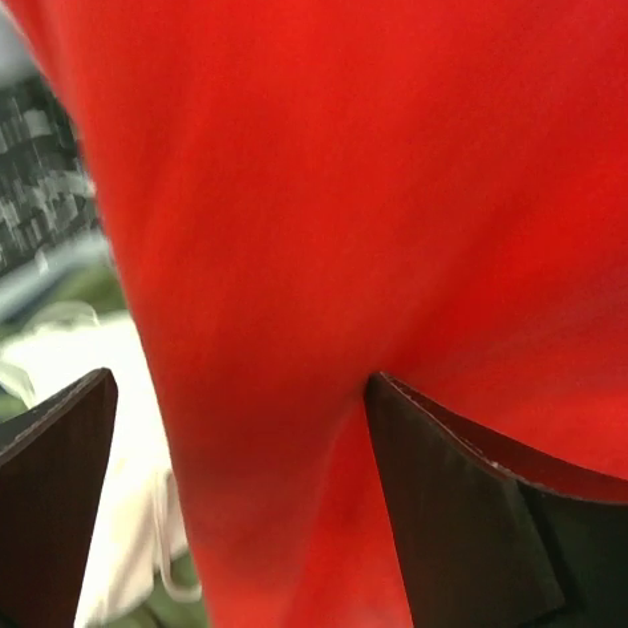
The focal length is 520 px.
What forward distance along the approach axis separates the fingertips from the red fabric at [356, 183]? Around 20mm forward.
Is the target, the red fabric at [356, 183], left or right of where the fingers are? It's right for the red fabric at [356, 183].
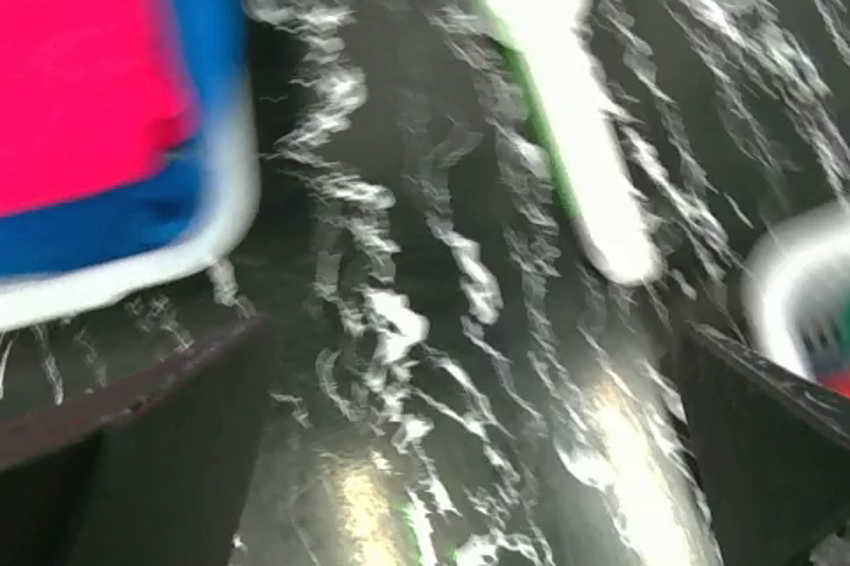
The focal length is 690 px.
What forward distance along the approach axis separates the fingertips from the pink garment at [52, 85]? Around 171mm forward.
Is the target, the pink garment at [52, 85], left or right of where the fingers are? It's left for the pink garment at [52, 85].
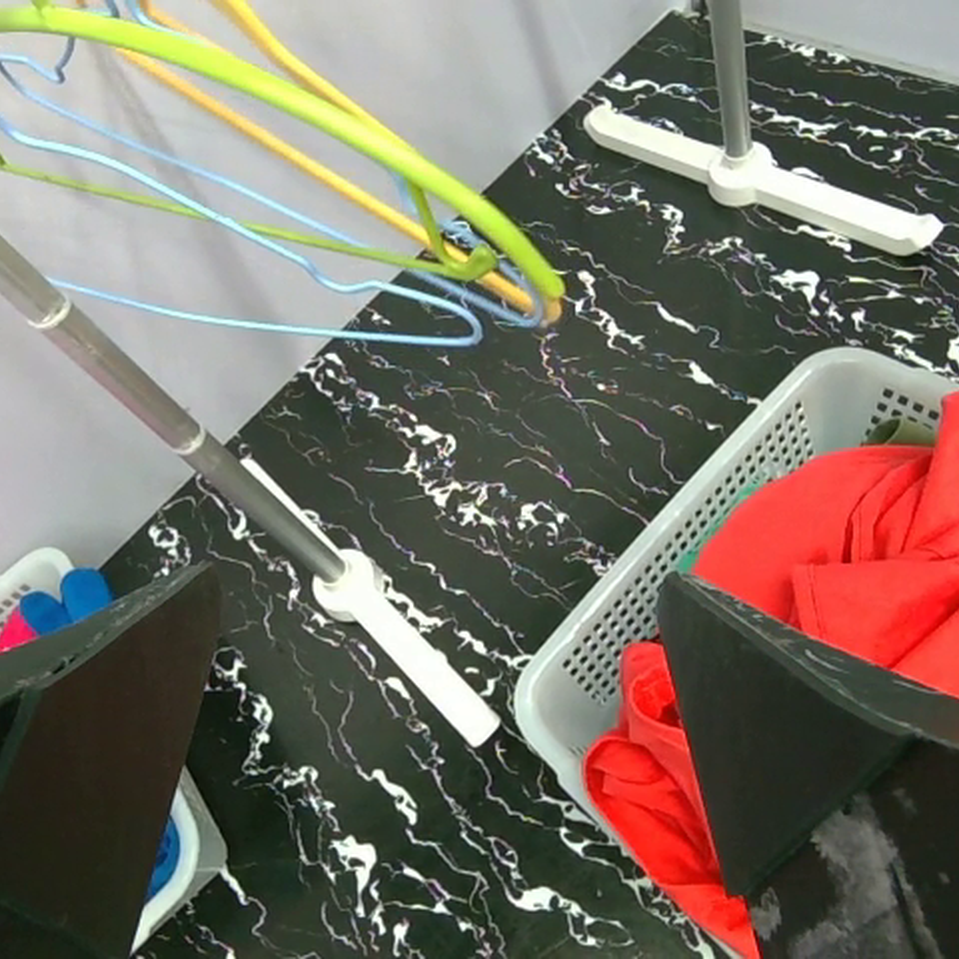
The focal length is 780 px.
What forward distance along the approach axis separates the fingertips from the red cloth at [930, 560]? Around 117mm forward.
Is the target, the red cloth at [930, 560], left or right of where the fingers are? It's right for the red cloth at [930, 560].
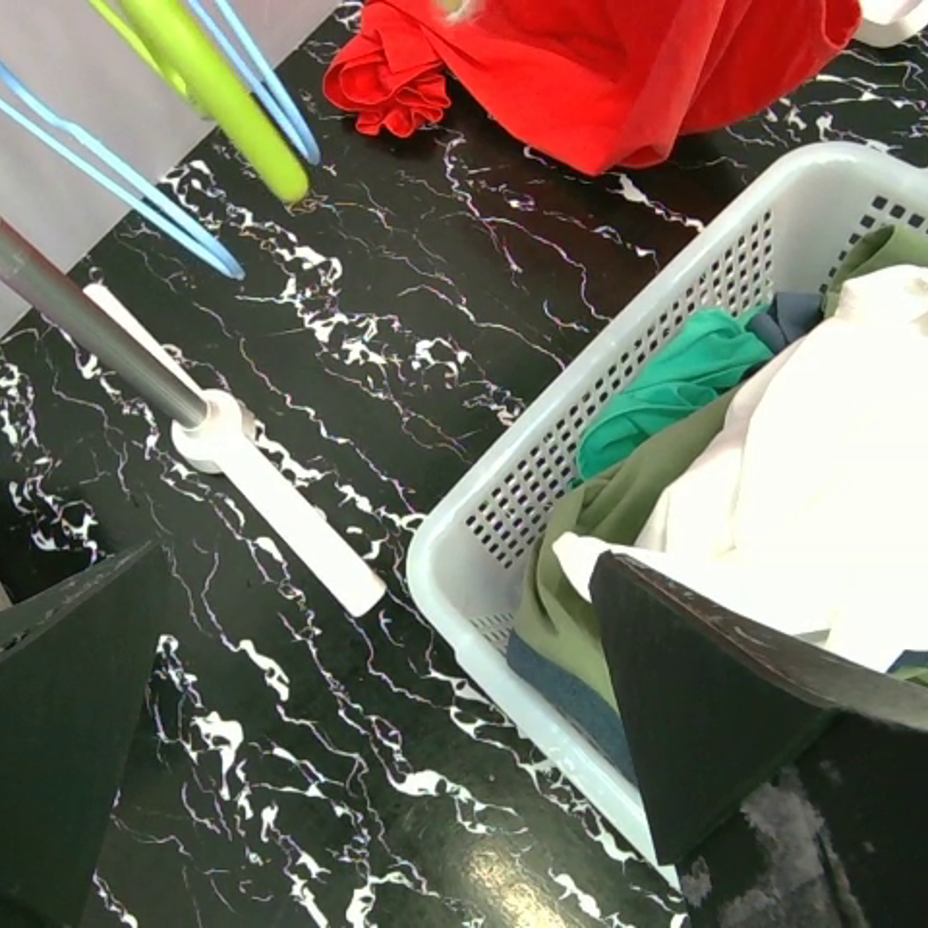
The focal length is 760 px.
What forward distance along the approach axis separates the fingertips from the basket at [785, 232]? Around 310mm forward.
Is the target, the basket at [785, 232], left or right of where the fingers are? It's right for the basket at [785, 232].
